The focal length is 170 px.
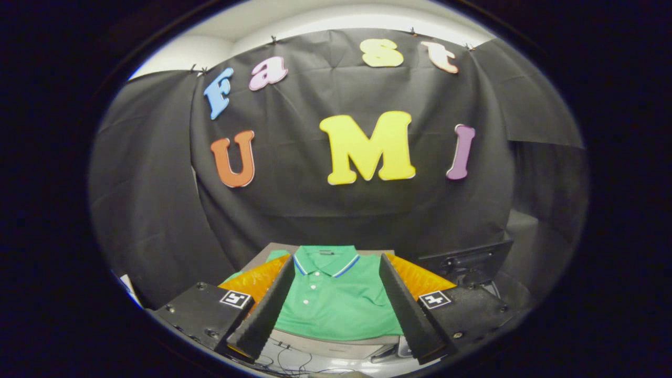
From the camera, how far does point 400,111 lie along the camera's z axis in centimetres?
57.8

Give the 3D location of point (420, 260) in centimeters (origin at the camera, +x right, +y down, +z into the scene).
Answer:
(43.4, 43.3, 77.0)

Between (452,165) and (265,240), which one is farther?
(265,240)

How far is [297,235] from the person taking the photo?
80.4 centimetres

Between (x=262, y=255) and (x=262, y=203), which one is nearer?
(x=262, y=255)

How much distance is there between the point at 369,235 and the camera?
0.76 m

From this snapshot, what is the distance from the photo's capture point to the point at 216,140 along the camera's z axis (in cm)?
70.9

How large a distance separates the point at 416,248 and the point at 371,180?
468mm

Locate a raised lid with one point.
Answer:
(467, 258)

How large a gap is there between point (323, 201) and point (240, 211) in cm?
48.2

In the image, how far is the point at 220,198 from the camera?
781 mm

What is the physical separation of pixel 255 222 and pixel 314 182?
1.404ft

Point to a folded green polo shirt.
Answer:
[336, 296]

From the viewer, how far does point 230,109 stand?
65.4cm

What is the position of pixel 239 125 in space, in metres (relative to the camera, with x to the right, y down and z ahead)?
(-0.513, -0.381, 0.676)

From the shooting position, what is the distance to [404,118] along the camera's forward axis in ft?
1.92

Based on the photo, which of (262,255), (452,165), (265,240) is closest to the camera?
(262,255)

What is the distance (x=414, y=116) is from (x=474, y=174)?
426 mm

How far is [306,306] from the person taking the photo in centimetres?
21.4
